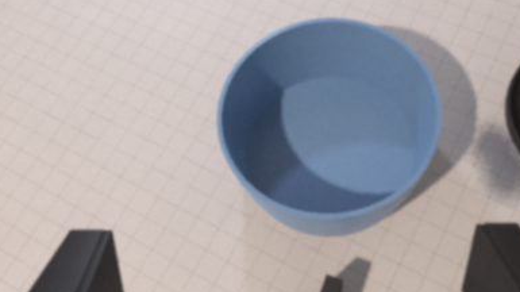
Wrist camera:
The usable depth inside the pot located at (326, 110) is 3.0 inches.
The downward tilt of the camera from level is 65°.
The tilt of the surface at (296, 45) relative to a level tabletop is 86°.
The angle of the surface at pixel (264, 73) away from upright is 5°.
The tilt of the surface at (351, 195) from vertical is 90°.
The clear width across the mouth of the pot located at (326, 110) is 6.3 inches.
